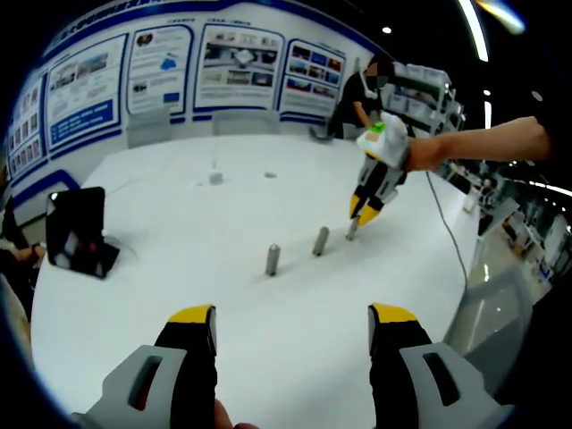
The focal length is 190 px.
### Do you think the surface at <242, 334> or the surface at <253, 212> is closer to the camera? Return JSON.
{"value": "surface at <242, 334>"}

### Do you think the surface at <290, 365> or the surface at <381, 138> is closer to the camera? Return JSON.
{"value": "surface at <290, 365>"}

### Do you think the surface at <158, 146> or the surface at <420, 108> is closer to the camera? Return JSON.
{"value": "surface at <158, 146>"}

### What's the distance to the surface at <234, 105> from the camera position (metres)? A rough figure will do. Return JSON.
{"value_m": 1.78}

### How long would a straight line from the surface at <234, 105> to the surface at <290, 365> be (metres)? A rough figure will do. Return JSON.
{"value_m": 2.24}

